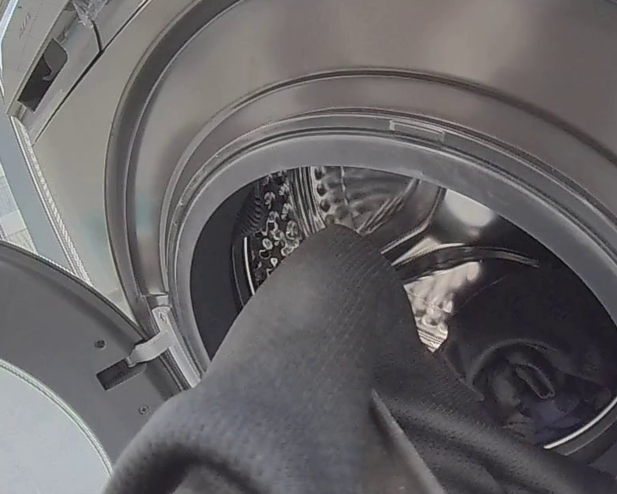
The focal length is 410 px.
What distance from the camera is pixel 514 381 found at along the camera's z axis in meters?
0.309

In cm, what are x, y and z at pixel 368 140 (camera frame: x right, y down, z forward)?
(2.4, -4.2, 15.7)

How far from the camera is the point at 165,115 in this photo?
223 mm

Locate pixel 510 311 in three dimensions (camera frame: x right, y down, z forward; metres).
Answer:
(0.165, 0.058, 0.322)

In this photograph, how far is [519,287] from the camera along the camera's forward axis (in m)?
0.346

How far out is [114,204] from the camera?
11.66 inches

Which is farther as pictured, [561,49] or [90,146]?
[90,146]

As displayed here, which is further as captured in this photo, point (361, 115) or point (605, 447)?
point (605, 447)

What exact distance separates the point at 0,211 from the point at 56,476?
3145 millimetres

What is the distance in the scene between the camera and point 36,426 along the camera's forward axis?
0.285 metres

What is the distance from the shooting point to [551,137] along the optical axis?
0.124m

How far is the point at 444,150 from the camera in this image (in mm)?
142

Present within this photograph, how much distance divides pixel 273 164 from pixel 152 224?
13.9 cm

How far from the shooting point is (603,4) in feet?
0.296

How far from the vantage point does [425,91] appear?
14.0 cm

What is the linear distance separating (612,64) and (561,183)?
44mm

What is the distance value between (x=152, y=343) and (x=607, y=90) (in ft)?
1.138

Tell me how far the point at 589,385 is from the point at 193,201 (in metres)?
0.304

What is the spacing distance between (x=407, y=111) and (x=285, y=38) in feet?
0.204

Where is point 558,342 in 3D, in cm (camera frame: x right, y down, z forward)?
(18.1, 7.7, 27.5)

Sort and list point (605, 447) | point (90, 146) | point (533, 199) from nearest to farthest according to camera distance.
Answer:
point (533, 199)
point (605, 447)
point (90, 146)

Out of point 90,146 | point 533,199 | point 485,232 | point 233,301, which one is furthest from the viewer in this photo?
point 485,232

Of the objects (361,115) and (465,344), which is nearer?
(361,115)
